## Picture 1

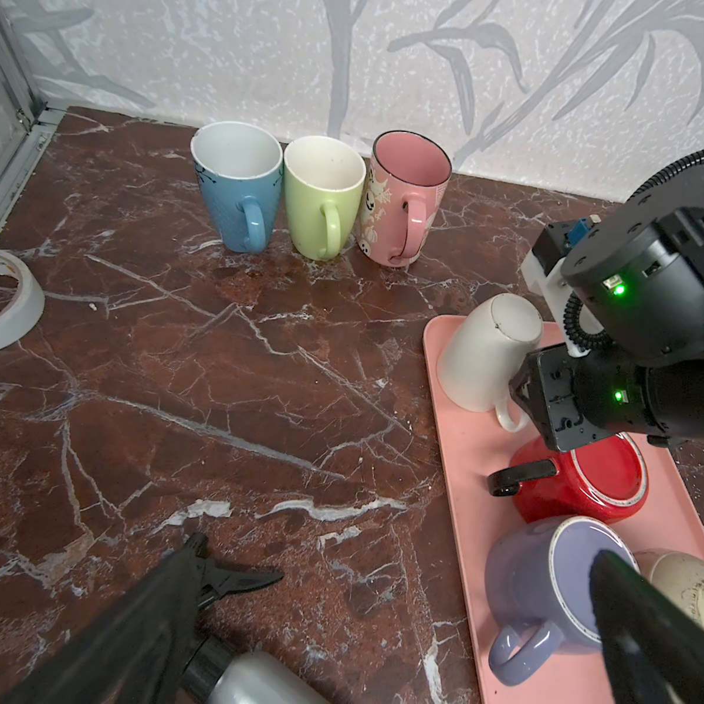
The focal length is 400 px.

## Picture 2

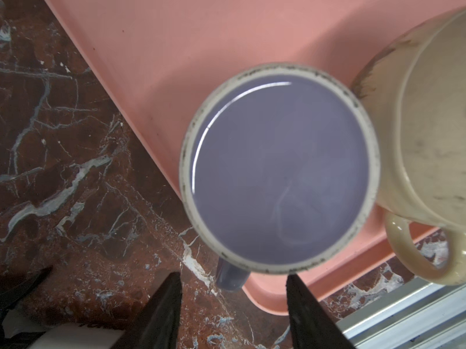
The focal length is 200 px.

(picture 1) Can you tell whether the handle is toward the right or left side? right
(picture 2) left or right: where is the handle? right
